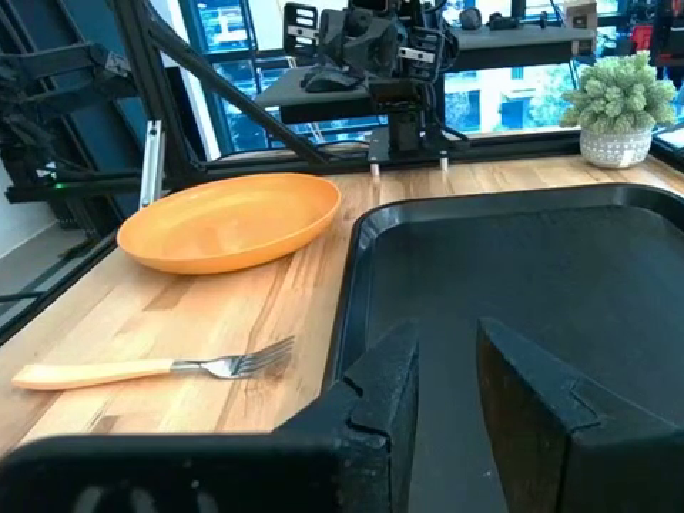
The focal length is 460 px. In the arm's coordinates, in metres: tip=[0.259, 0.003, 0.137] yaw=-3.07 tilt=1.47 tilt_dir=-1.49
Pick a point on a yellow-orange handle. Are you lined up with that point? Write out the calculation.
Yellow-orange handle: pixel (39, 376)
Where the gripper would land if lowered straight down: below the picture
Gap right in the picture ≈ -0.291 m
Gap up in the picture ≈ 0.168 m
Picture right, in the arm's axes = (cos(yaw), sin(yaw)) = (cos(-3.07), sin(-3.07)) = (-0.997, -0.072)
Picture up, in the arm's axes = (-sin(yaw), cos(yaw)) = (0.072, -0.997)
Move = gap right × picture right + gap up × picture up = -0.291 × (-0.997, -0.072) + 0.168 × (0.072, -0.997) = (0.302, -0.147) m
Goal = tip + move = (0.259, 0.003) + (0.302, -0.147) = (0.561, -0.144) m
Length of the move = √(0.302² + (-0.147)²) = 0.336 m
Lined up (within 0.02 m)? 0.336 ≥ 0.02, so no
